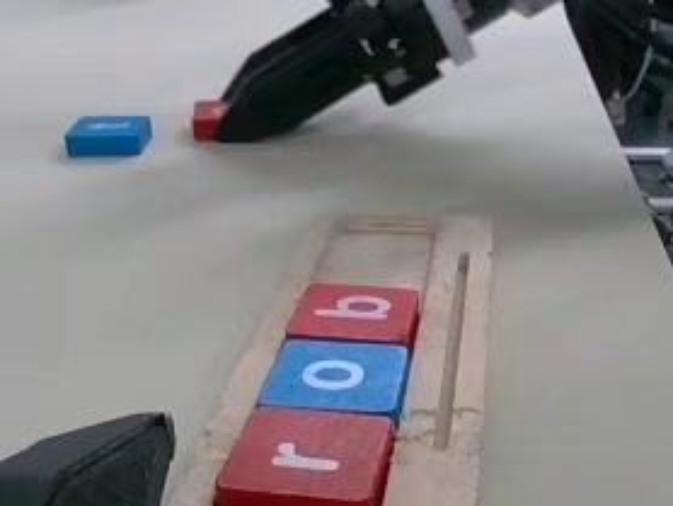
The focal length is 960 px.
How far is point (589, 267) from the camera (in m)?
0.29
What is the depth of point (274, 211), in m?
0.33
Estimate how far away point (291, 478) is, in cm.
18.1
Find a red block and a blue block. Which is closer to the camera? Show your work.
Red block: pixel (298, 466), depth ≈ 18.4 cm
Blue block: pixel (320, 376), depth ≈ 21.3 cm
Compare the depths: 18.4 < 21.3
Closer: red block
